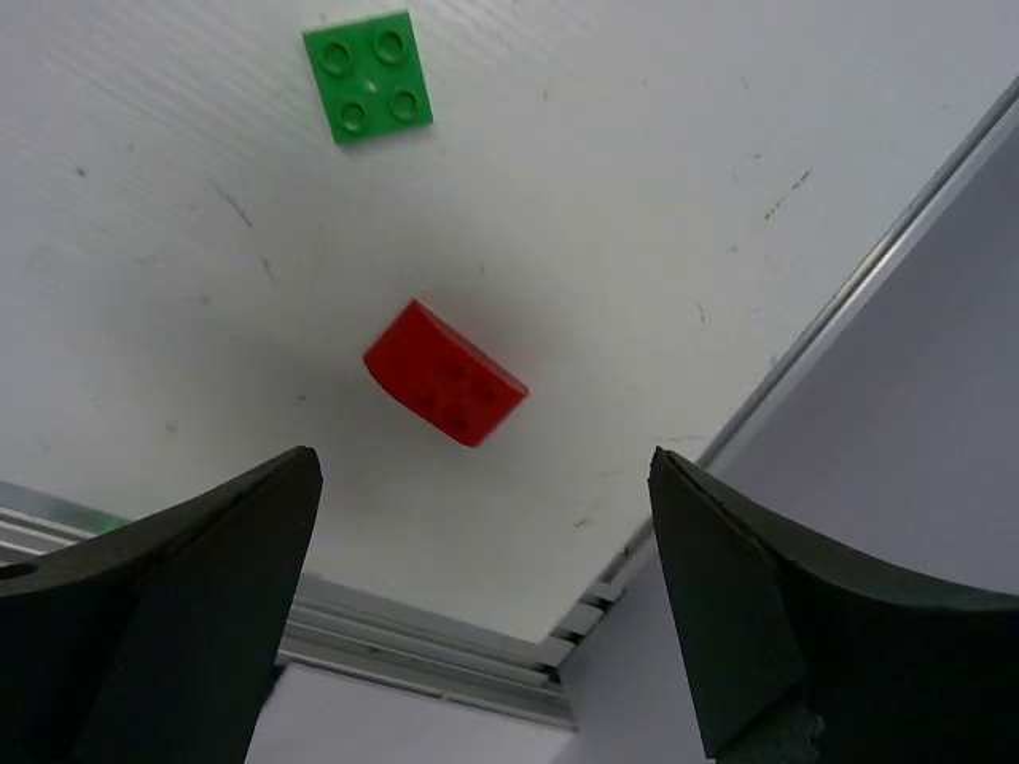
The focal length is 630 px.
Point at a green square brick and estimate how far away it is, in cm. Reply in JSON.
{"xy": [370, 74], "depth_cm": 18.7}
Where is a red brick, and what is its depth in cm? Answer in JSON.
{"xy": [445, 393], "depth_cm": 24.0}
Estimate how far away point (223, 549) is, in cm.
9.8
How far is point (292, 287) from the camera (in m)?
0.23
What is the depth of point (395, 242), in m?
0.23
